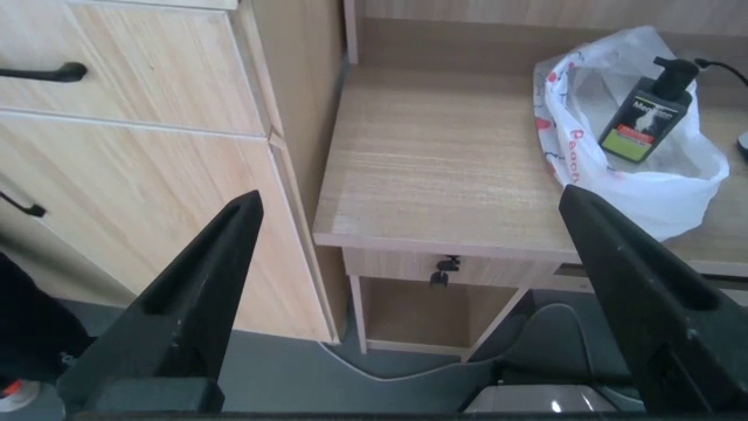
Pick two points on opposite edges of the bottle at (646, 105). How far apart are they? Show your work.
Actual size ≈ 6.4 cm
Edges: (630, 94), (674, 124)
Apparent size = √((674 - 630)² + (124 - 94)²) = 53 px
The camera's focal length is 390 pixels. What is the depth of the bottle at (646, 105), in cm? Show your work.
Depth = focal length × actual size / apparent size = 390 × 6.4 / 53 = 47.1 cm
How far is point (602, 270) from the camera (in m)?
0.107
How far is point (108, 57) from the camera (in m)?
0.331
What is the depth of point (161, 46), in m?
0.314
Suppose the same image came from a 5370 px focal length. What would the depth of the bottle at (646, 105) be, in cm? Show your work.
Depth = focal length × actual size / apparent size = 5370 × 6.4 / 53 = 648.5 cm
